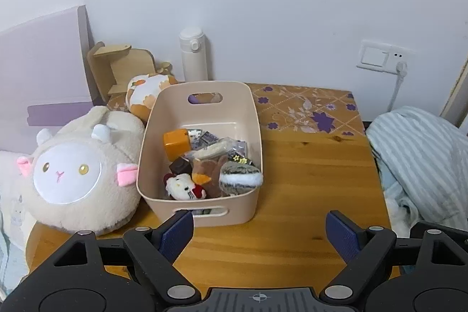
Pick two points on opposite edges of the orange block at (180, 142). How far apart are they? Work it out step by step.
Physical size ≈ 5.4 cm
Edges: (164, 148), (190, 140)
Size in the image = √((190 − 164)² + (148 − 140)²) = 27 px
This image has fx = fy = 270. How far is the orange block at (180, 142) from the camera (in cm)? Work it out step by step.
Distance = focal length × physical size ÷ size in the image = 270 × 5.4 ÷ 27 = 54.0 cm
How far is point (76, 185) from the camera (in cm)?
35.3
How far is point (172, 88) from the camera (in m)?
0.563
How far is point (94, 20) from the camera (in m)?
0.526
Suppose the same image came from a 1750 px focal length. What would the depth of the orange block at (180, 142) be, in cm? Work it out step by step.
Distance = focal length × physical size ÷ size in the image = 1750 × 5.4 ÷ 27 = 350.0 cm
